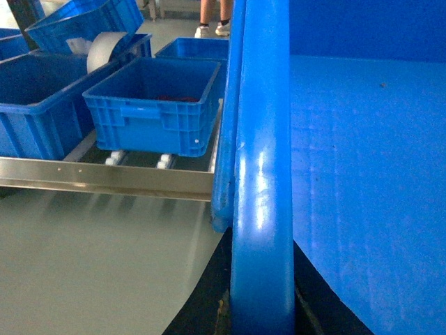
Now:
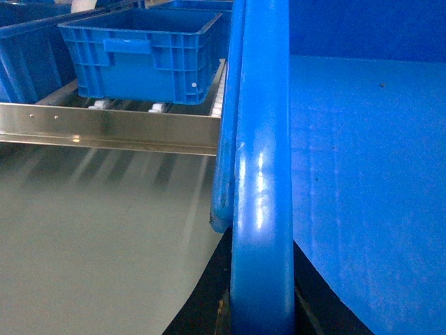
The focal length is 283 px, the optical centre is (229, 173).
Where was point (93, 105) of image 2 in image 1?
[109, 155]
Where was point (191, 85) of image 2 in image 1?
[194, 141]
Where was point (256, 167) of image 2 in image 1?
moved
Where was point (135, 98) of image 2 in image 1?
[146, 149]
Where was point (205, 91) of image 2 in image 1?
[206, 142]
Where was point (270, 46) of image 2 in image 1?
moved
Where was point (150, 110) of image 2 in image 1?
[159, 162]
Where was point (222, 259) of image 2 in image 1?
on the gripper
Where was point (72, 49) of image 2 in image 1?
[94, 112]
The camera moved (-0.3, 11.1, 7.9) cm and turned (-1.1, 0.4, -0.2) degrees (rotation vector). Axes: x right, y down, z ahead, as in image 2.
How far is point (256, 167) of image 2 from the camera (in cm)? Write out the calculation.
Match in image 1: it moved, so can't triangulate
Estimated depth ≈ 7.8 cm
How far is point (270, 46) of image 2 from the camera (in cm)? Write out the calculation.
Match in image 1: it moved, so can't triangulate
Estimated depth ≈ 9.0 cm
